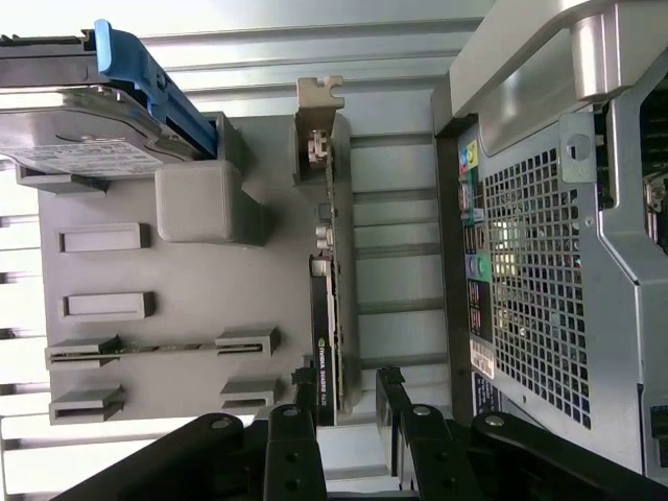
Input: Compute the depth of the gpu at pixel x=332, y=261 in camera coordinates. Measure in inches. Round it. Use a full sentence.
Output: From the lens, the gpu at pixel x=332, y=261 is about 8 in away.
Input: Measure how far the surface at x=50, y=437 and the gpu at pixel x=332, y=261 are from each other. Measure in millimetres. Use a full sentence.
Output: The vector from the surface at x=50, y=437 to the gpu at pixel x=332, y=261 has a length of 256 mm.
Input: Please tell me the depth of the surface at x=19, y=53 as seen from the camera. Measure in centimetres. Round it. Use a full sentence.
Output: The distance from the camera to the surface at x=19, y=53 is 13 cm.
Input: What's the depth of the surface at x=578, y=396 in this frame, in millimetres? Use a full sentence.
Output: The distance between the lens and the surface at x=578, y=396 is 161 mm.
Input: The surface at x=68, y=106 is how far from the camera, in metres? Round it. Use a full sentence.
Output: The camera sees the surface at x=68, y=106 at a depth of 0.14 m.
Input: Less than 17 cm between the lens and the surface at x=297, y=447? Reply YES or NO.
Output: YES
